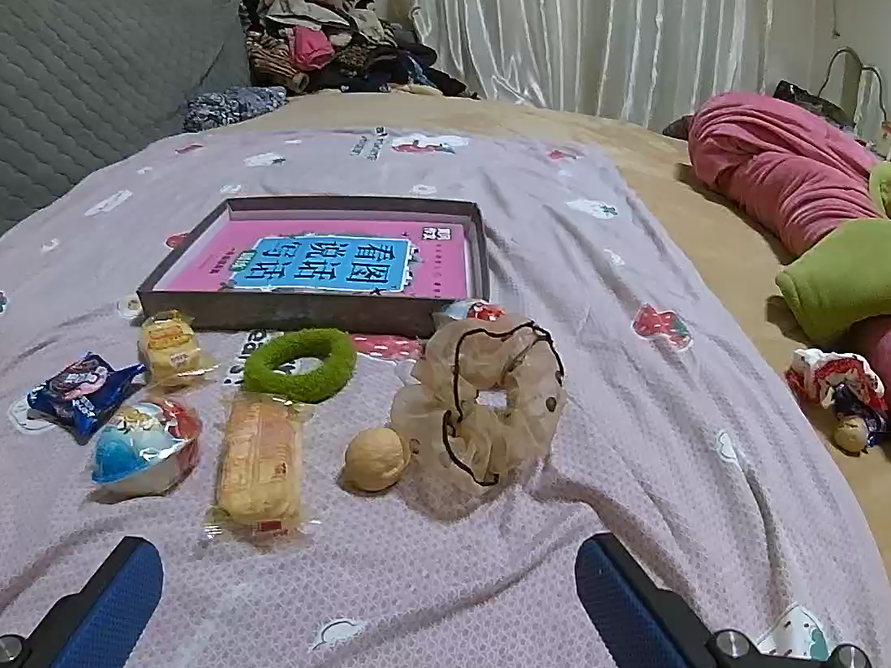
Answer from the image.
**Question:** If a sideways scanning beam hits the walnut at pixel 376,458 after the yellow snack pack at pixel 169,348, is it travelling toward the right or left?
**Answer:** right

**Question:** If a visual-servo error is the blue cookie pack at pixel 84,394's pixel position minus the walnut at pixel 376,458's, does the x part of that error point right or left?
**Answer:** left

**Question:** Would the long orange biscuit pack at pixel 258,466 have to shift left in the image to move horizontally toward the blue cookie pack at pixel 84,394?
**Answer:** yes

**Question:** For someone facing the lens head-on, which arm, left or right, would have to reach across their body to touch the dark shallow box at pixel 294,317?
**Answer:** left

